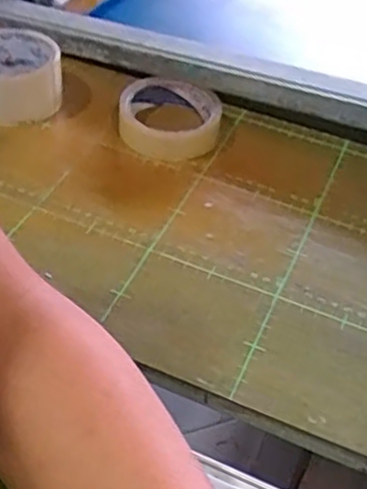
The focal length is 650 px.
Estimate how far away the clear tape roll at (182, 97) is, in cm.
58.8
